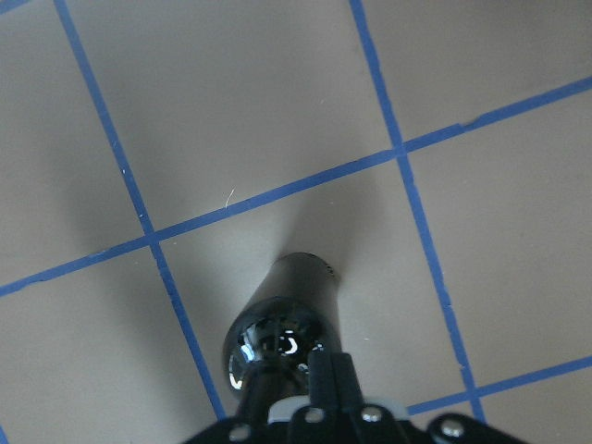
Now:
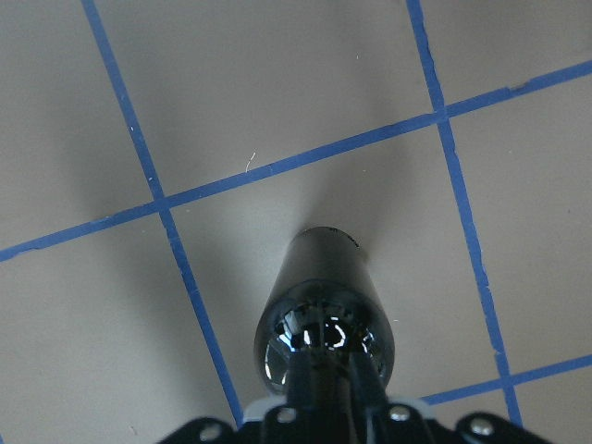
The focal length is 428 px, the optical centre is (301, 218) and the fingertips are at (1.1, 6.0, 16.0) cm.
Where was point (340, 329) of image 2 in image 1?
[293, 341]
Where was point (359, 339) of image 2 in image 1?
[309, 349]
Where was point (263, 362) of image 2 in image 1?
[227, 371]
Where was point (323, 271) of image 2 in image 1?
[287, 291]
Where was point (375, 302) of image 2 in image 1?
[327, 318]
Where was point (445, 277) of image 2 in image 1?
[411, 298]
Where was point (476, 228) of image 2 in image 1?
[437, 252]
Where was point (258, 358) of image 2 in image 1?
[223, 368]
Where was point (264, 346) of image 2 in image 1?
[228, 356]
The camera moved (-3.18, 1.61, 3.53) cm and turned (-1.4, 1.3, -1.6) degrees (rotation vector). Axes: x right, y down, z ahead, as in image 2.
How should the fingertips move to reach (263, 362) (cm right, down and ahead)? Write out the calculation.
In image 1: (227, 371)
Lens distortion: small
Without the rotation = (227, 371) rotated by (1.4, -1.3, 1.6) degrees = (214, 358)
Shift in x = 214 - 263 = -49 px
Pixels from centre = 214 - 301 = -87 px
Depth = (focal length * move right - pixels from centre * move ahead) / shift = (428 * (-3.18) - (-87) * 3.53) / (-49) = (-1361.04 - (-307.11)) / (-49) = -1053.93 / (-49) = 21.5 cm
Right of the camera = (x - centre x) * depth / focal length = (263 - 301) * 21.5 / 428 = -1.9 cm
Down from the camera = (y - centre y) * depth / focal length = (362 - 218) * 21.5 / 428 = 7.2 cm
Offset = (right, down, depth) - fingertips = (-1.9, 7.2, 21.5) - (1.1, 6.0, 16.0) = (-3.0, 1.2, 5.5) cm
Between the fingers? no
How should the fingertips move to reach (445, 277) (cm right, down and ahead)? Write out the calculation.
In image 1: (411, 298)
Lens distortion: small
Without the rotation = (411, 298) rotated by (1.4, -1.3, 1.6) degrees = (398, 290)
Shift in x = 398 - 445 = -47 px
Pixels from centre = 398 - 301 = 97 px
Depth = (focal length * move right - pixels from centre * move ahead) / shift = (428 * (-3.18) - 97 * 3.53) / (-47) = (-1361.04 - 342.41) / (-47) = -1703.45 / (-47) = 36.2 cm
Right of the camera = (x - centre x) * depth / focal length = (445 - 301) * 36.2 / 428 = 12.2 cm
Down from the camera = (y - centre y) * depth / focal length = (277 - 218) * 36.2 / 428 = 5.0 cm
Offset = (right, down, depth) - fingertips = (12.2, 5.0, 36.2) - (1.1, 6.0, 16.0) = (11.1, -1.0, 20.2) cm
Between the fingers? no
